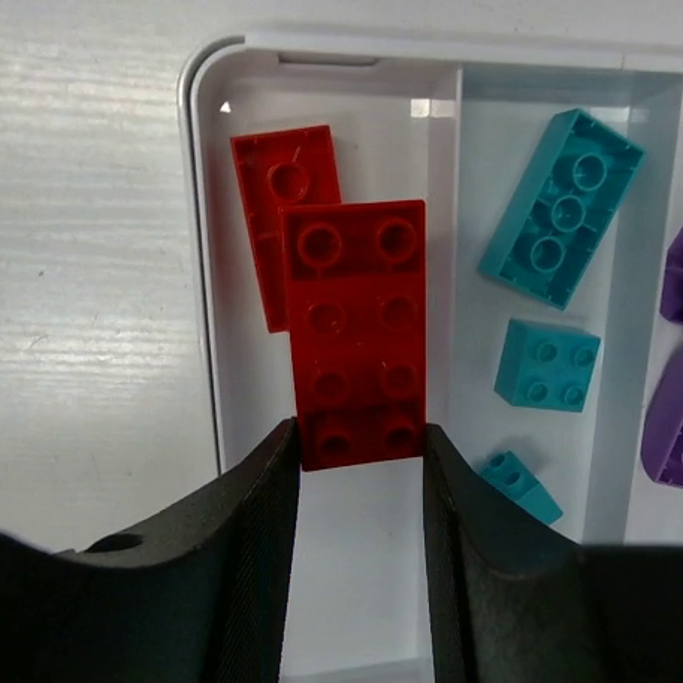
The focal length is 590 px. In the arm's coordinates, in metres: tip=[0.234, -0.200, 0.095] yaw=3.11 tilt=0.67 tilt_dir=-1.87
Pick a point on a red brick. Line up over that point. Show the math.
Red brick: pixel (357, 337)
Spot straight below the gripper: (361, 431)
Error right in the image ≈ -0.002 m
Error up in the image ≈ 0.027 m
Image right, in the arm's axes = (cos(yaw), sin(yaw)) = (cos(3.11), sin(3.11)) = (-1.000, 0.032)
Image up, in the arm's axes = (-sin(yaw), cos(yaw)) = (-0.032, -1.000)
Move = error right × image right + error up × image up = -0.002 × (-1.000, 0.032) + 0.027 × (-0.032, -1.000) = (0.001, -0.027) m
Goal = tip + move = (0.234, -0.200) + (0.001, -0.027) = (0.235, -0.227) m
Distance to move = √(0.001² + (-0.027)²) = 0.027 m
Lined up to begin with (within 0.02 m)? 0.027 ≥ 0.02, so no
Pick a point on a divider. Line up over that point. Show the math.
Divider: pixel (450, 269)
Spot straight below the gripper: (361, 431)
Error right in the image ≈ 0.041 m
Error up in the image ≈ 0.035 m
Image right, in the arm's axes = (cos(yaw), sin(yaw)) = (cos(3.11), sin(3.11)) = (-1.000, 0.032)
Image up, in the arm's axes = (-sin(yaw), cos(yaw)) = (-0.032, -1.000)
Move = error right × image right + error up × image up = 0.041 × (-1.000, 0.032) + 0.035 × (-0.032, -1.000) = (-0.042, -0.034) m
Goal = tip + move = (0.234, -0.200) + (-0.042, -0.034) = (0.192, -0.234) m
Distance to move = √((-0.042)² + (-0.034)²) = 0.054 m
Lined up to begin with (within 0.02 m)? 0.054 ≥ 0.02, so no
